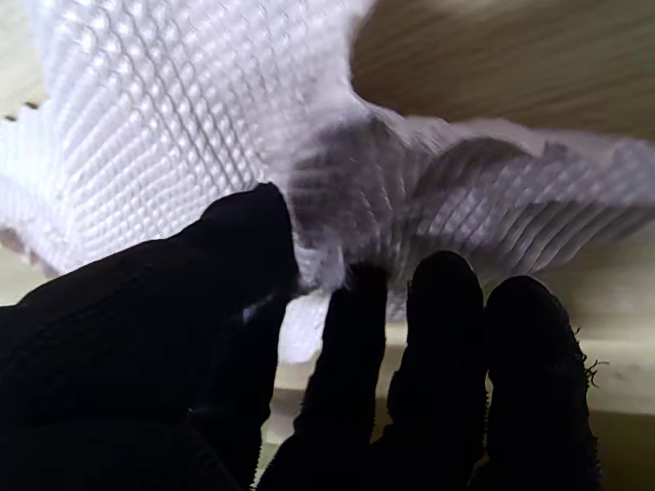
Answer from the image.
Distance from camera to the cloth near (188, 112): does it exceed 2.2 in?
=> yes
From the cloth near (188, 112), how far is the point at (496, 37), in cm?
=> 6.8 cm
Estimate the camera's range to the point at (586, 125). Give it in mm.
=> 86 mm
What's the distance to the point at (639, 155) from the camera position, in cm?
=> 8.6 cm
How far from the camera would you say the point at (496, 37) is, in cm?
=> 7.7 cm
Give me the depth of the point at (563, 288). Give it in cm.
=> 12.3 cm
